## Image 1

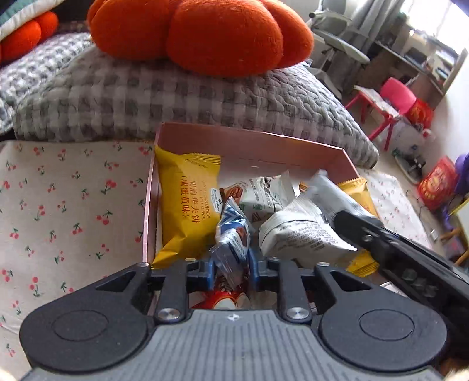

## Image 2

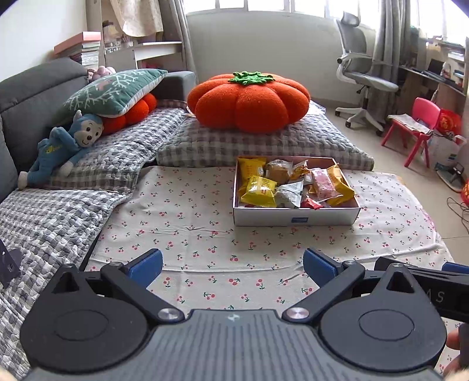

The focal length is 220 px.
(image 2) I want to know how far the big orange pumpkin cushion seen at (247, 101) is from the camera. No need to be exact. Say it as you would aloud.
forty-nine centimetres
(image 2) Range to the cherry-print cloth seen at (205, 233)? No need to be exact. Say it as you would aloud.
forty centimetres
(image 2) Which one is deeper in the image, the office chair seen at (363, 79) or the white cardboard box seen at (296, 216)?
the office chair
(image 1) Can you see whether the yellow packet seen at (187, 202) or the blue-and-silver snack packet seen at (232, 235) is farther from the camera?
the yellow packet
